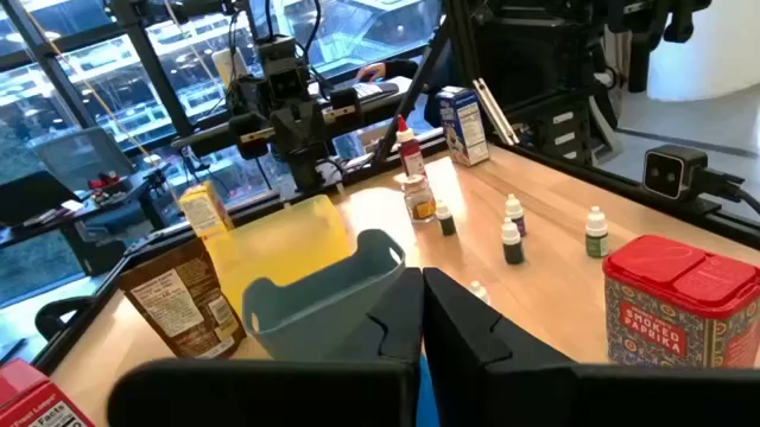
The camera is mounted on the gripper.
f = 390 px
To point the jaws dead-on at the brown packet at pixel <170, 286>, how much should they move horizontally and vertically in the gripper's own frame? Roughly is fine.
Left 21cm, then down 13cm.
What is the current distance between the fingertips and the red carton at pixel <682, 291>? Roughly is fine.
17cm.
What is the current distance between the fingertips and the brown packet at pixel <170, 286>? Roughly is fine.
33cm.
